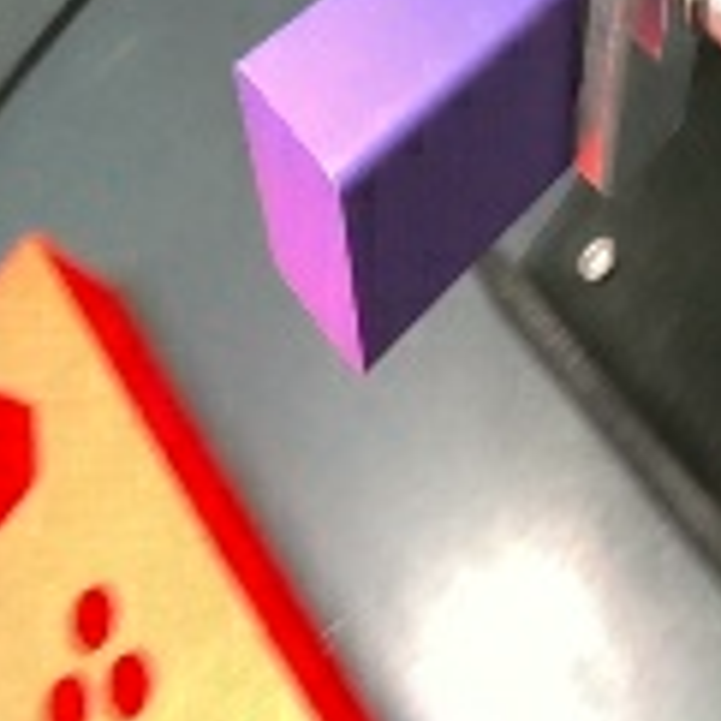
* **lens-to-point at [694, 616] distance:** 0.28 m
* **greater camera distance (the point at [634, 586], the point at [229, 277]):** the point at [229, 277]
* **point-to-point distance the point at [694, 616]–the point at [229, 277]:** 0.19 m
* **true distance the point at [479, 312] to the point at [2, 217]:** 0.21 m
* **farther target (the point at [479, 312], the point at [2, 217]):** the point at [2, 217]
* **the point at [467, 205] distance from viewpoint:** 0.13 m
